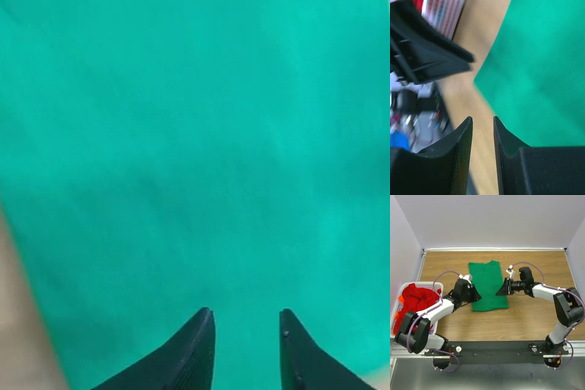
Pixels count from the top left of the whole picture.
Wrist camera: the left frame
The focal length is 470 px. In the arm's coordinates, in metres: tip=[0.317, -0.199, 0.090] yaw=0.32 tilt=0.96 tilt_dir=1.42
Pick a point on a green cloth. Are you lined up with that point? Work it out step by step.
Green cloth: at (212, 148)
Spot straight below the gripper: (165, 288)
Gap right in the image ≈ 0.024 m
Gap up in the image ≈ 0.063 m
Image right, in the arm's axes = (cos(yaw), sin(yaw)) = (cos(0.32), sin(0.32)) = (0.949, 0.315)
Image up, in the arm's axes = (-sin(yaw), cos(yaw)) = (-0.315, 0.949)
Move = gap right × image right + gap up × image up = 0.024 × (0.949, 0.315) + 0.063 × (-0.315, 0.949) = (0.003, 0.067) m
Goal = tip + move = (0.317, -0.199) + (0.003, 0.067) = (0.320, -0.132) m
Distance to move = √(0.003² + 0.067²) = 0.067 m
Lined up (within 0.02 m)? 0.067 ≥ 0.02, so no
